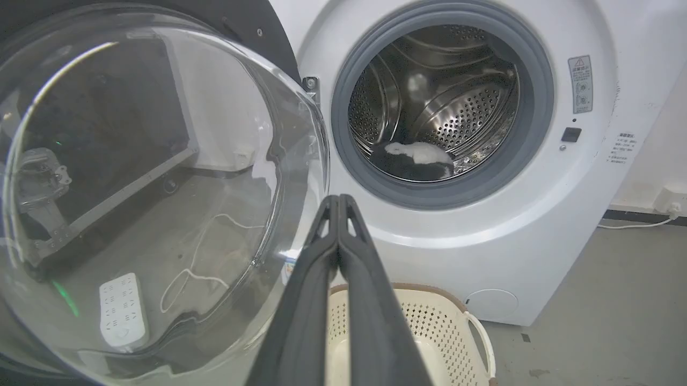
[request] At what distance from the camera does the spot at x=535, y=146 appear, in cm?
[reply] 40.4 centimetres.
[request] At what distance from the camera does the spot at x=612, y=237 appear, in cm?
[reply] 87.0 centimetres.
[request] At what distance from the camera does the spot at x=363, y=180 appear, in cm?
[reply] 49.7 centimetres.
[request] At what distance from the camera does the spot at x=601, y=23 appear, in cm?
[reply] 30.4 centimetres.
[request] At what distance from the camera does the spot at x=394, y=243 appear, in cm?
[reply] 53.3 centimetres.
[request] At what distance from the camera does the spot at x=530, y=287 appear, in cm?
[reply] 52.2 centimetres.
